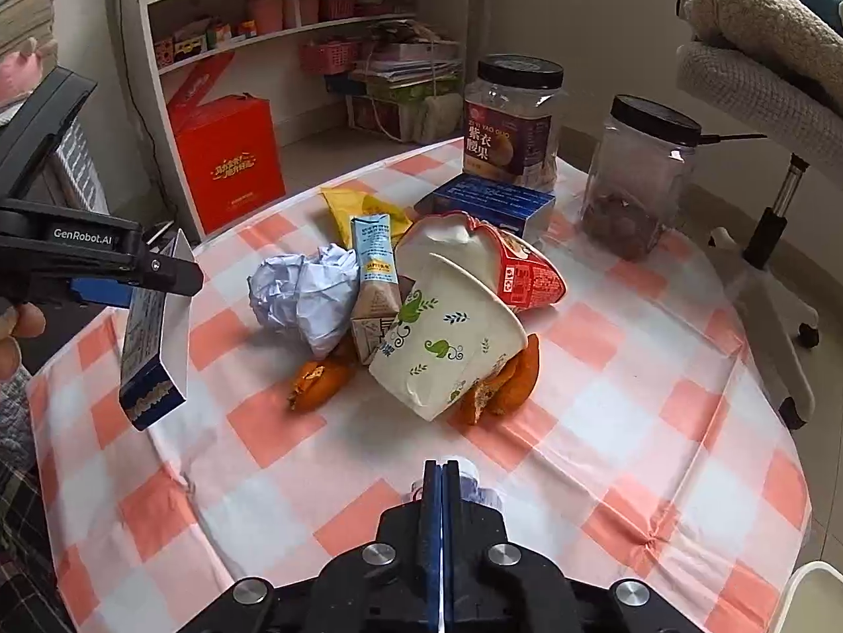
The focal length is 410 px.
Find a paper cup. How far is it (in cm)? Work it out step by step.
Pixel: (452, 334)
Endpoints: (399, 399), (487, 289)
Size in pixels = sqrt((487 - 399)**2 + (399 - 289)**2) = 141 px
True size ~ 8.0 cm
Distance from the camera = focal length * true size / size in pixels = 410 * 8.0 / 141 = 23.3 cm
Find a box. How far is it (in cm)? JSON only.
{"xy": [228, 148], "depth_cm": 76.9}
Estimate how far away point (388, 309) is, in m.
0.255
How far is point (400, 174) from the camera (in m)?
0.486
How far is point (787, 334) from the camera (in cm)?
53.4
